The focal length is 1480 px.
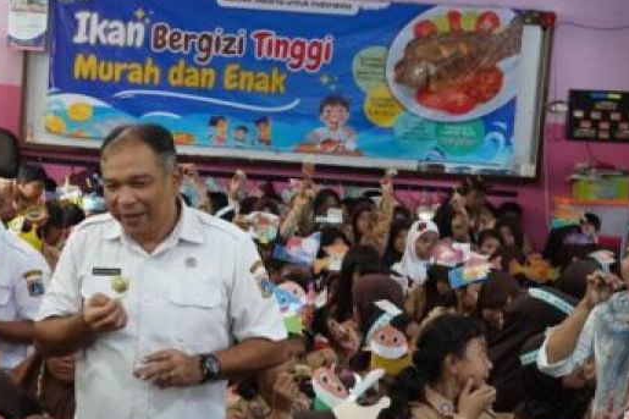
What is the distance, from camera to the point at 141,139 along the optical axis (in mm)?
3205

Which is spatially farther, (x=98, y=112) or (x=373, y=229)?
(x=98, y=112)

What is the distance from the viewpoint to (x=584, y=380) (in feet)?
16.2

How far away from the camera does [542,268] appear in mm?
9286

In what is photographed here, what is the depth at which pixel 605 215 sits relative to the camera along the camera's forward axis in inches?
526

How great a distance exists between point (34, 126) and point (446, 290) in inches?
281

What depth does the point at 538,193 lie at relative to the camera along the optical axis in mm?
13591

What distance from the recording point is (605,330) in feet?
14.6

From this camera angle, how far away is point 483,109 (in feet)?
44.0

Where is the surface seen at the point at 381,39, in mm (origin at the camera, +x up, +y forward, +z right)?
(1518, 13394, 594)

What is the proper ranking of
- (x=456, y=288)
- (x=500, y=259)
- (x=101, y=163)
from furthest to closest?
1. (x=500, y=259)
2. (x=456, y=288)
3. (x=101, y=163)

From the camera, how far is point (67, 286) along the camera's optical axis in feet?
11.2

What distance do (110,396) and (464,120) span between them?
1033 centimetres

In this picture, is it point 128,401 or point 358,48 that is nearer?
point 128,401

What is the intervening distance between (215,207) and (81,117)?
137 inches

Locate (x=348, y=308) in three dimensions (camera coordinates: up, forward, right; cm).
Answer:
(-45, 682, 16)

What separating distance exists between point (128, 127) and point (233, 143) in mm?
10073

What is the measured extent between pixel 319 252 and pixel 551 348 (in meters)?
3.46

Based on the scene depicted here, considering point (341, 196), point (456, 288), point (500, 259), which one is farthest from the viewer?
point (341, 196)

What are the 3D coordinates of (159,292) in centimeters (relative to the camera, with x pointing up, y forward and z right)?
(-19, 332, -35)

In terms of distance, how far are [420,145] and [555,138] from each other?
1.27m

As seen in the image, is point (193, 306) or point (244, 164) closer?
point (193, 306)

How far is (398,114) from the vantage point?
13.4 meters
